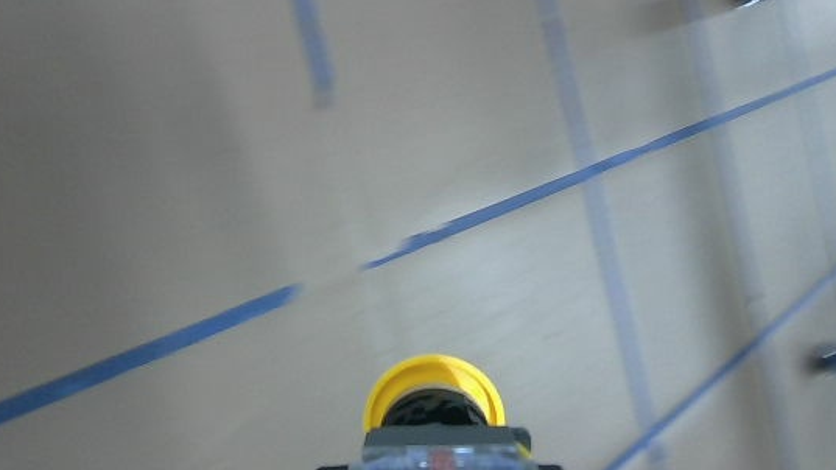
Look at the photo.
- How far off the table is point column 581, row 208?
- It's 0.000 m up.
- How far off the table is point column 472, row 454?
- It's 0.264 m up.
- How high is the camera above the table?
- The camera is at 0.371 m.
